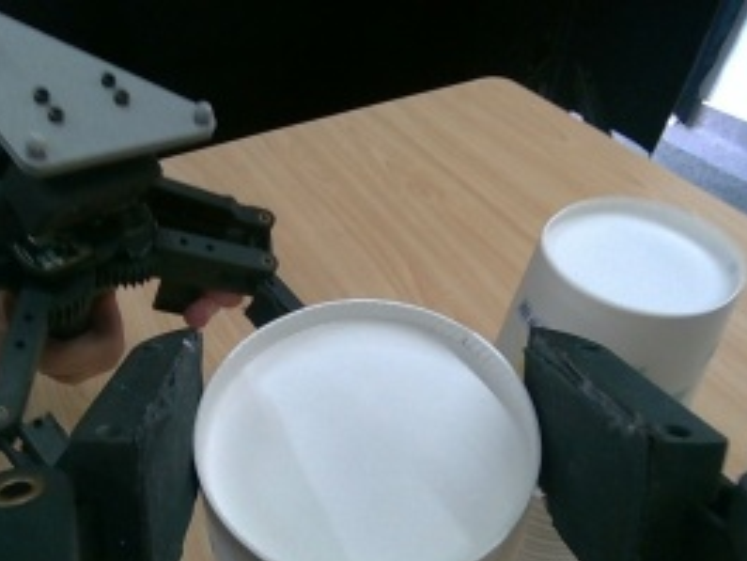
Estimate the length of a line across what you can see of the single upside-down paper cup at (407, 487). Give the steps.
Actual size ~ 4.4 cm
Opposite edges: (201, 487), (534, 487)
Apparent size = 534 - 201 = 333 px
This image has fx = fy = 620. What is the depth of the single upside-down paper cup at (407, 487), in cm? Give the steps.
Depth = focal length * actual size / apparent size = 620 * 4.4 / 333 = 8.2 cm
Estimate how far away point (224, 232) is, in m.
0.252
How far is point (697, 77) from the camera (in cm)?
172.6
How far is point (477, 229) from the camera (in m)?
0.476
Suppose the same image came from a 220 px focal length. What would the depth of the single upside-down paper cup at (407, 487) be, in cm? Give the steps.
Depth = focal length * actual size / apparent size = 220 * 4.4 / 333 = 2.9 cm
